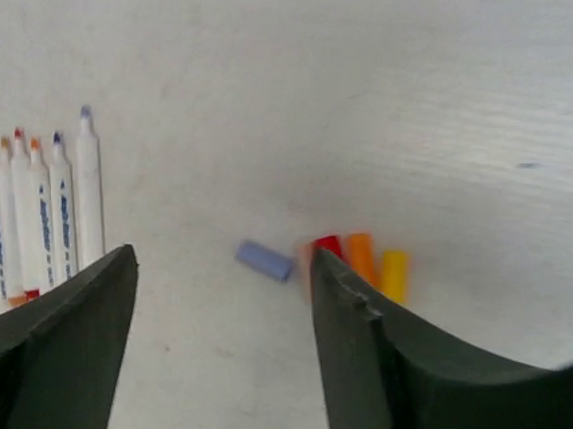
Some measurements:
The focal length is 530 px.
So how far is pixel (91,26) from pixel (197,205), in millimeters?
134 mm

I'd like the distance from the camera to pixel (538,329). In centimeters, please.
25.2 cm

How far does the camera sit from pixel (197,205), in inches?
11.9 in

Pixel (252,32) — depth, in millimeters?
286 mm

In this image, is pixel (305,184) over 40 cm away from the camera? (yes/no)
no

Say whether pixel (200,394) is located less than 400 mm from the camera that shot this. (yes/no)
yes

